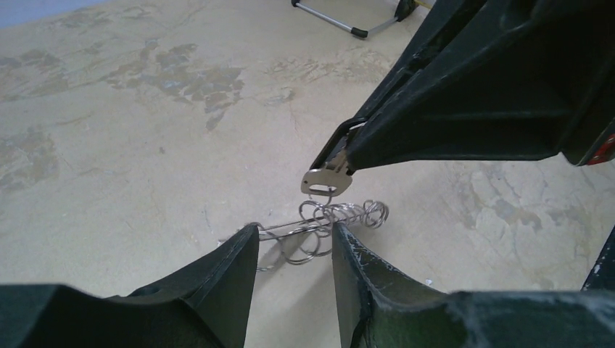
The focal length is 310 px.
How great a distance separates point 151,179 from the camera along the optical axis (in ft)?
0.996

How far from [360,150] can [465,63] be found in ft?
0.163

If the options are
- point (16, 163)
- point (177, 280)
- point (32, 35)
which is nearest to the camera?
point (177, 280)

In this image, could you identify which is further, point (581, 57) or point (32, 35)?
point (32, 35)

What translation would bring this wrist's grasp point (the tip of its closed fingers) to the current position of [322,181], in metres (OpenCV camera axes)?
(0.013, -0.023, 0.005)

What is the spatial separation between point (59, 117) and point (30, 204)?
0.112 m

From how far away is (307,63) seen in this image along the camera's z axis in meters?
0.430

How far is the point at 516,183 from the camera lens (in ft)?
1.107

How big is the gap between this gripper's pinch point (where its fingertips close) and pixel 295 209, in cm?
15.0

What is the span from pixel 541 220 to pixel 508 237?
0.048 meters

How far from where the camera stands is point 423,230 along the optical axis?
0.296 m

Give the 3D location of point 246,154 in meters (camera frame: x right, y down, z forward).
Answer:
(-0.070, -0.023, 0.331)

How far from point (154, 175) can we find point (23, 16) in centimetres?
36.9

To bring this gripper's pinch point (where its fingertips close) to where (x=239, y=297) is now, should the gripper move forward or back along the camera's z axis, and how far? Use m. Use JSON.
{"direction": "back", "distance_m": 0.044}

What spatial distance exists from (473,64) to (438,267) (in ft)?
0.742

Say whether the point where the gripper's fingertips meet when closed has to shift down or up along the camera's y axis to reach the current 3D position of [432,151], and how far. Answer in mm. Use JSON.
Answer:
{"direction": "up", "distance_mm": 35}

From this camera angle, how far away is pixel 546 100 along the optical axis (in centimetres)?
10.4

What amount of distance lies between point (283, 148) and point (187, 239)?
13.3 cm

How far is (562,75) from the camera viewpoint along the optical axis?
0.099m

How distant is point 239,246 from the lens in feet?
0.360

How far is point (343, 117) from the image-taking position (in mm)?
376

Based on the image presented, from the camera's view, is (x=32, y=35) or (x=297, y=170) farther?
(x=32, y=35)

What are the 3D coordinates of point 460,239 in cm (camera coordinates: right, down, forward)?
(14.0, 5.9, 29.4)

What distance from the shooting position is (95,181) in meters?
0.297

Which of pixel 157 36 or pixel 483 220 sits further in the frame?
pixel 157 36

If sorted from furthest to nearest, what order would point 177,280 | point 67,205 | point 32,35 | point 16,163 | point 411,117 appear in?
point 32,35 → point 16,163 → point 67,205 → point 411,117 → point 177,280

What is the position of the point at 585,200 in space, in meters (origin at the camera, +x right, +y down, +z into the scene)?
(0.294, 0.025, 0.332)
